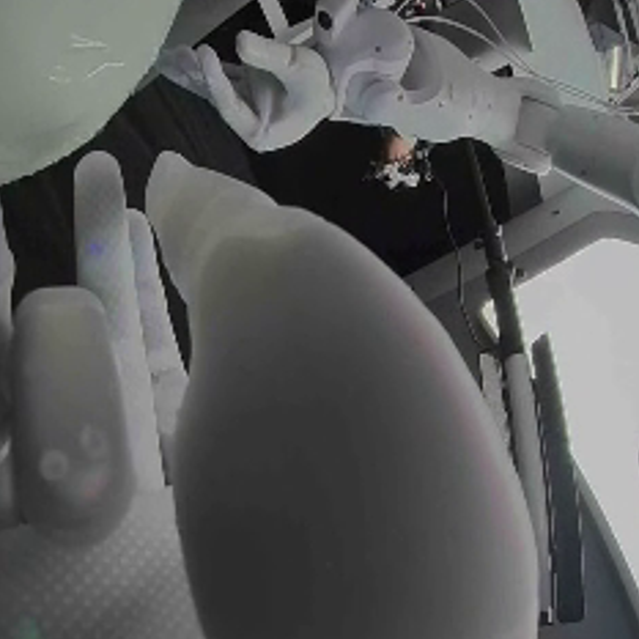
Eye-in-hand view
What is the true 3D distance from pixel (20, 119) to pixel (26, 28)?
1) 4 cm
2) 2 cm
3) 1 cm
-> 2
How far away does pixel (116, 69) sit from the point where this was shot?
1) 3 cm
2) 14 cm
3) 5 cm
4) 9 cm
-> 4
What distance is pixel (157, 23) from the camera at?
1) 9 cm
2) 14 cm
3) 6 cm
4) 4 cm
-> 1
How far into the scene is pixel (26, 28), counting from the camera?
1) 5 cm
2) 3 cm
-> 1
Taking depth into account, what's the distance between pixel (157, 23) and pixel (116, 69)?
1) 2 cm
2) 3 cm
-> 1
